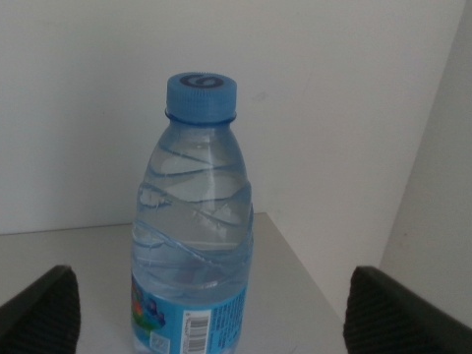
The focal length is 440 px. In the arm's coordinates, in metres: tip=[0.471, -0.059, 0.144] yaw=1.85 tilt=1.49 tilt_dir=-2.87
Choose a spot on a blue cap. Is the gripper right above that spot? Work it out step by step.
Blue cap: pixel (203, 96)
Spot straight below the gripper: below the image
Error right in the image ≈ -0.005 m
Error up in the image ≈ 0.096 m
Image right, in the arm's axes = (cos(yaw), sin(yaw)) = (cos(1.85), sin(1.85)) = (-0.276, 0.961)
Image up, in the arm's axes = (-sin(yaw), cos(yaw)) = (-0.961, -0.276)
Move = error right × image right + error up × image up = -0.005 × (-0.276, 0.961) + 0.096 × (-0.961, -0.276) = (-0.091, -0.031) m
Goal = tip + move = (0.471, -0.059) + (-0.091, -0.031) = (0.380, -0.090) m
Length of the move = √((-0.091)² + (-0.031)²) = 0.096 m
Lined up (within 0.02 m)? 0.096 ≥ 0.02, so no
